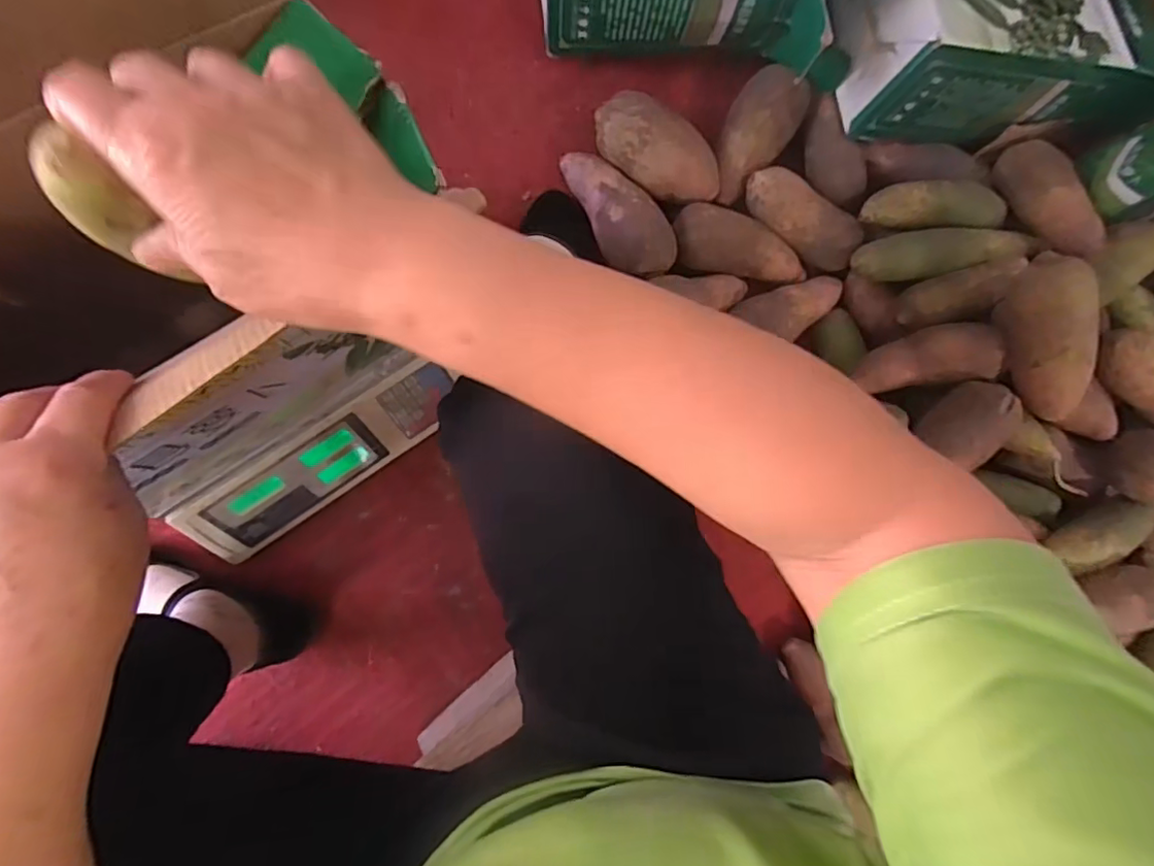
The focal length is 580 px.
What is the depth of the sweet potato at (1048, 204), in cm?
66.5
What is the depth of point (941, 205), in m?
0.66
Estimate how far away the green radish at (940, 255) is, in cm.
66.9
